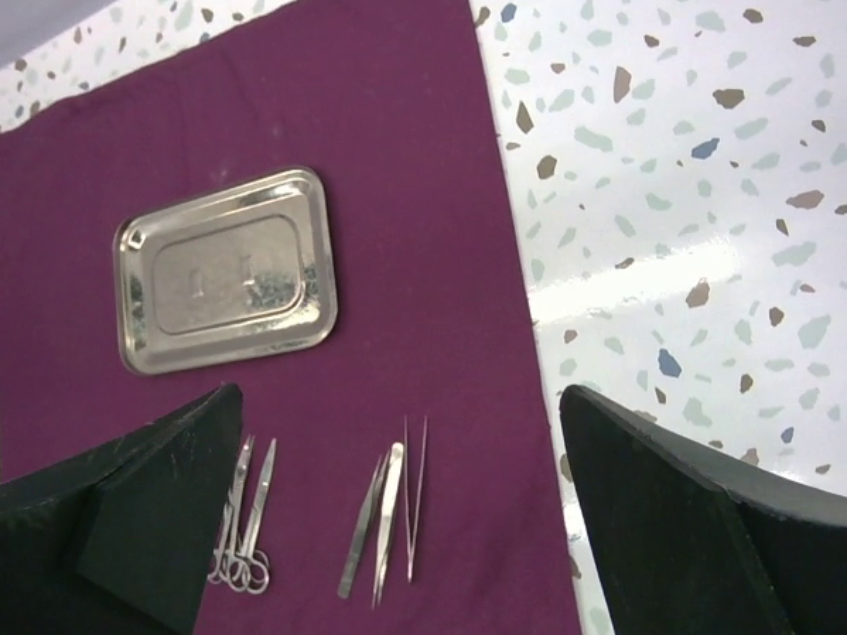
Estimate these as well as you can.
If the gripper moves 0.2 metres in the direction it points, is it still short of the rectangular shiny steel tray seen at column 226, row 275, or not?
yes
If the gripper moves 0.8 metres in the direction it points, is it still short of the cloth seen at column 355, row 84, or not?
no
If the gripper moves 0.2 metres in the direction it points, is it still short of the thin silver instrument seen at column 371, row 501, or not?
no
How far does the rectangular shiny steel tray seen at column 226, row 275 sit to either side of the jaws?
left: 168 millimetres
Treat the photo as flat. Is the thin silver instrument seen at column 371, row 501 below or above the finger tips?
below
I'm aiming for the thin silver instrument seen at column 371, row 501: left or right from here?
left
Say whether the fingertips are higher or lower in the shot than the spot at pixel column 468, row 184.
lower
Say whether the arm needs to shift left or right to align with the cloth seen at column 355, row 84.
left
